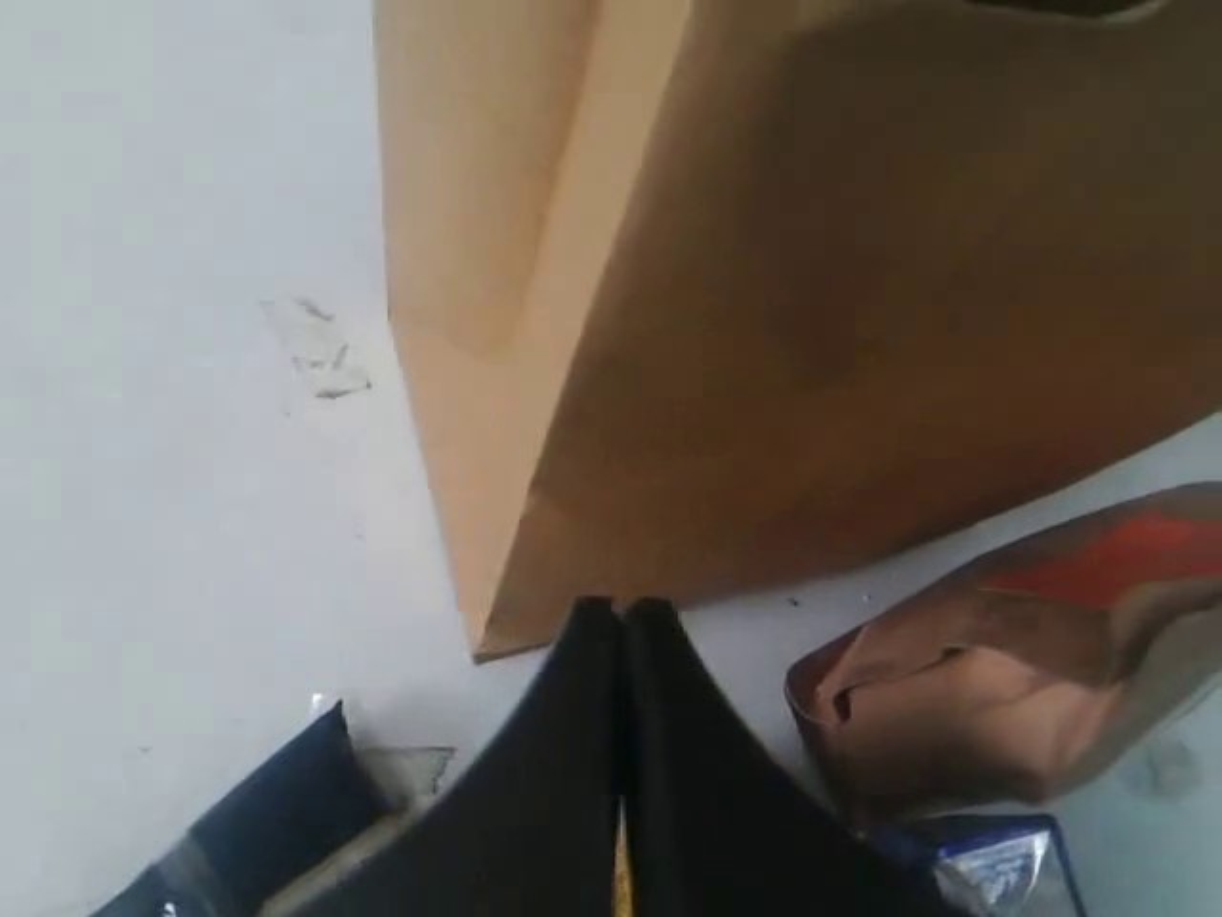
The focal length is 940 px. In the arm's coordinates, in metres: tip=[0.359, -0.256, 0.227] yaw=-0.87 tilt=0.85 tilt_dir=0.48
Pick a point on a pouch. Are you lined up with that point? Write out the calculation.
Pouch: at (1032, 669)
Going straight down, the gripper lands at: (457, 802)
Gap right in the picture ≈ 0.118 m
Gap up in the picture ≈ 0.021 m
Picture right, in the arm's axes = (cos(yaw), sin(yaw)) = (cos(-0.87), sin(-0.87)) = (0.645, -0.764)
Picture up, in the arm's axes = (-sin(yaw), cos(yaw)) = (0.764, 0.645)
Move = gap right · picture right + gap up · picture up = 0.118 · (0.645, -0.764) + 0.021 · (0.764, 0.645) = (0.092, -0.077) m
New position = tip + move = (0.359, -0.256) + (0.092, -0.077) = (0.451, -0.333) m
Distance to move = √(0.092² + (-0.077)²) = 0.120 m
Lined up (within 0.02 m)? 0.120 ≥ 0.02, so no
